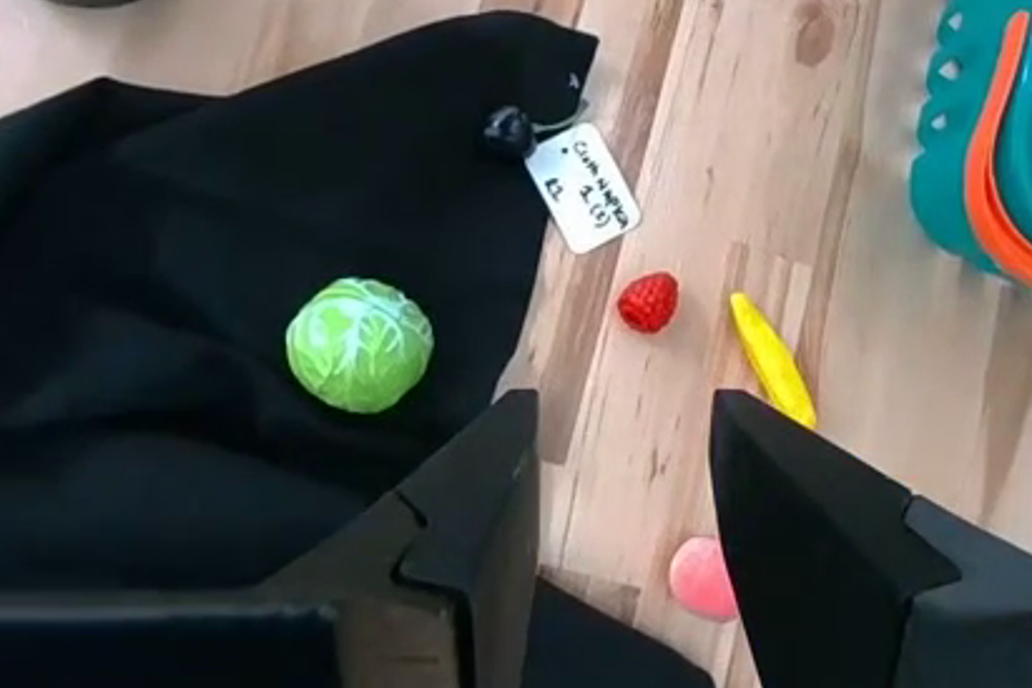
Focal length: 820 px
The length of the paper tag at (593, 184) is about 5.0 centimeters.
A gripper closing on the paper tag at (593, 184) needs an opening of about 3.3 centimeters.
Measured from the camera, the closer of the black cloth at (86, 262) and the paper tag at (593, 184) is the black cloth.
